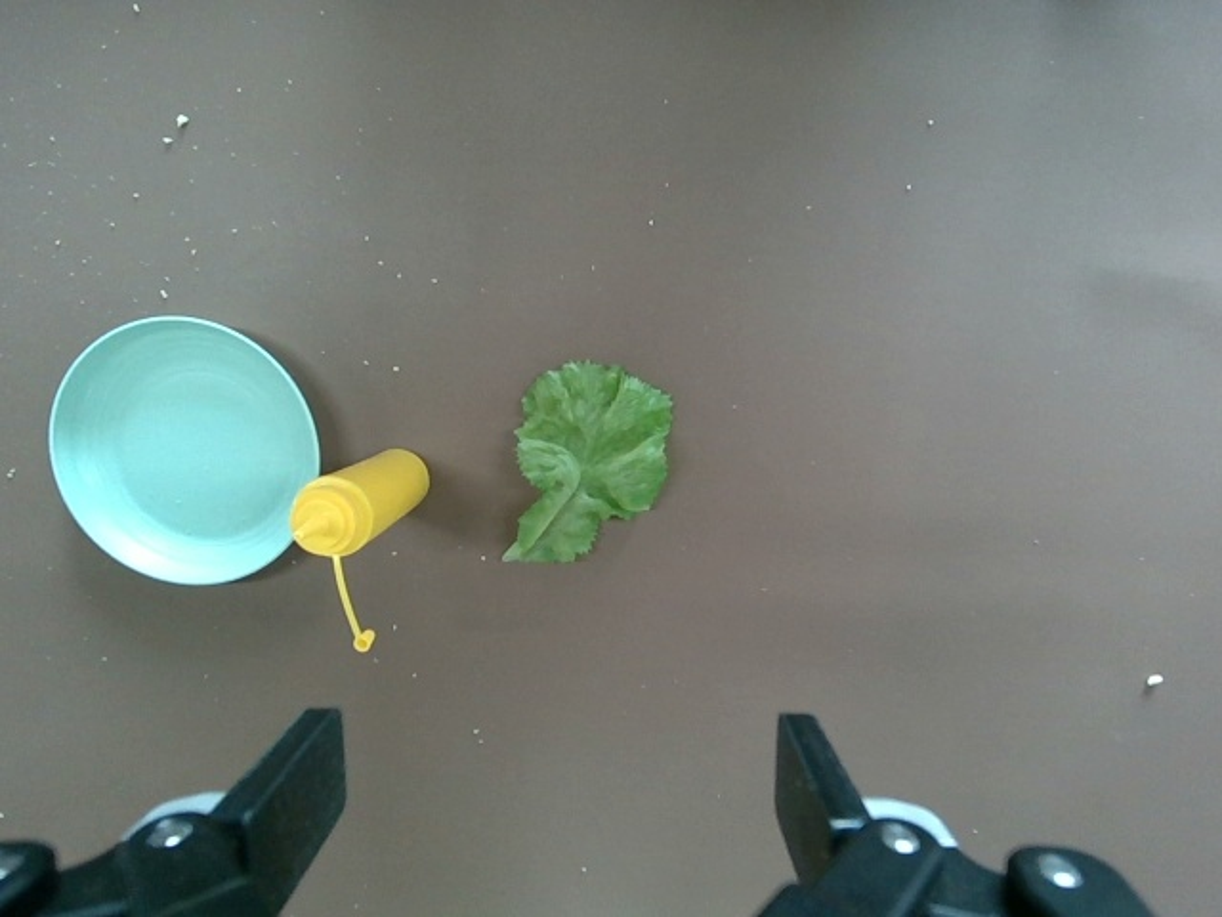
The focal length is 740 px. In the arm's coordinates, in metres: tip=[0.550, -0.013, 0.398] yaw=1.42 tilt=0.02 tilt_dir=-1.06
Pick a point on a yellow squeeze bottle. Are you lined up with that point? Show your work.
Yellow squeeze bottle: pixel (346, 507)
Spot straight below the gripper: (605, 474)
Error right in the picture ≈ -0.141 m
Error up in the picture ≈ 0.003 m
Picture right, in the arm's axes = (cos(yaw), sin(yaw)) = (cos(1.42), sin(1.42)) = (0.150, 0.989)
Picture up, in the arm's axes = (-sin(yaw), cos(yaw)) = (-0.989, 0.150)
Move = error right × picture right + error up × picture up = -0.141 × (0.150, 0.989) + 0.003 × (-0.989, 0.150) = (-0.024, -0.139) m
Target = tip + move = (0.550, -0.013) + (-0.024, -0.139) = (0.526, -0.152) m
Length of the move = √((-0.024)² + (-0.139)²) = 0.141 m
Lined up (within 0.02 m)? 0.141 ≥ 0.02, so no
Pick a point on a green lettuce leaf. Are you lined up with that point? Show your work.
Green lettuce leaf: pixel (596, 428)
Spot straight below the gripper: (605, 474)
Error right in the picture ≈ -0.006 m
Error up in the picture ≈ 0.033 m
Picture right, in the arm's axes = (cos(yaw), sin(yaw)) = (cos(1.42), sin(1.42)) = (0.150, 0.989)
Picture up, in the arm's axes = (-sin(yaw), cos(yaw)) = (-0.989, 0.150)
Move = error right × picture right + error up × picture up = -0.006 × (0.150, 0.989) + 0.033 × (-0.989, 0.150) = (-0.034, -0.001) m
Target = tip + move = (0.550, -0.013) + (-0.034, -0.001) = (0.516, -0.014) m
Length of the move = √((-0.034)² + (-0.001)²) = 0.034 m
Lined up (within 0.02 m)? 0.034 ≥ 0.02, so no
